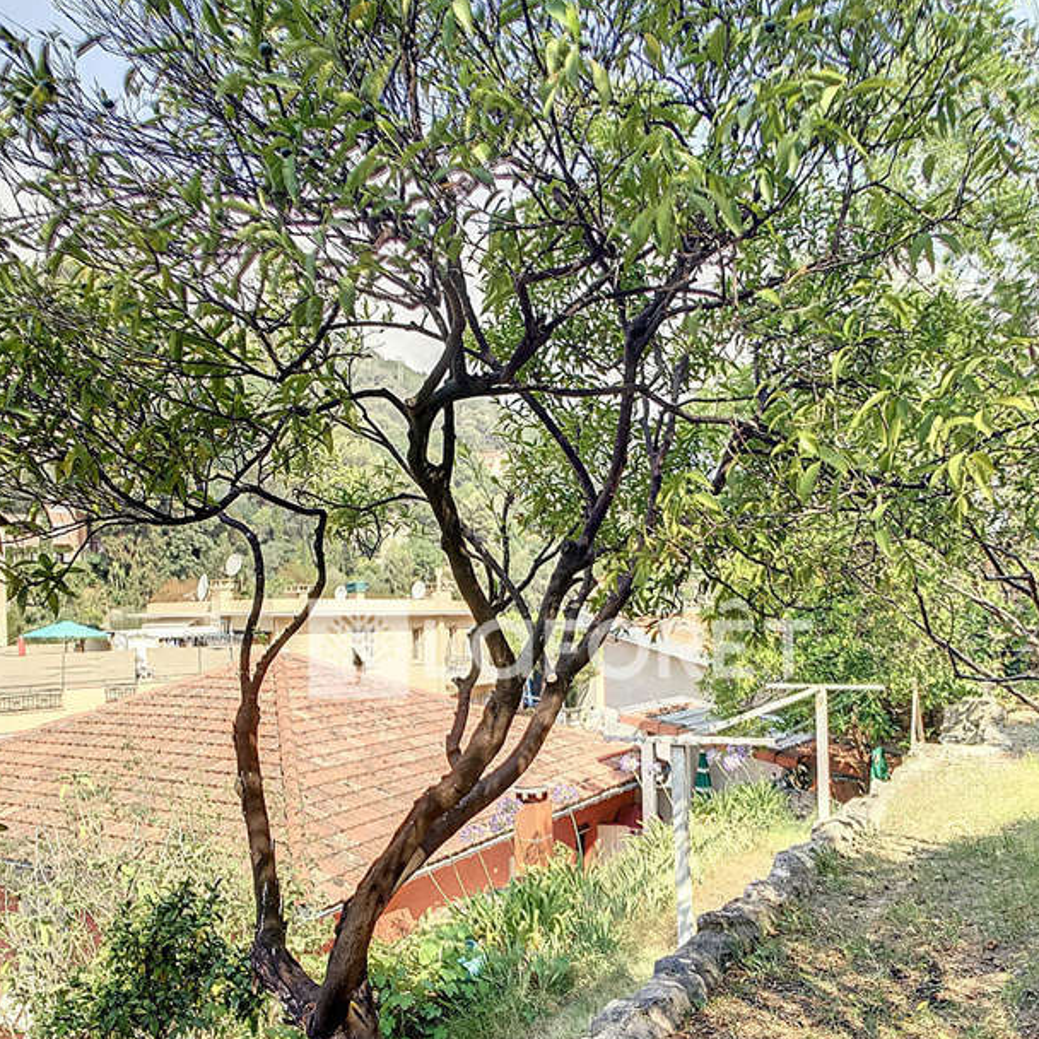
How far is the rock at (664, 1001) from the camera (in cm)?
457.8
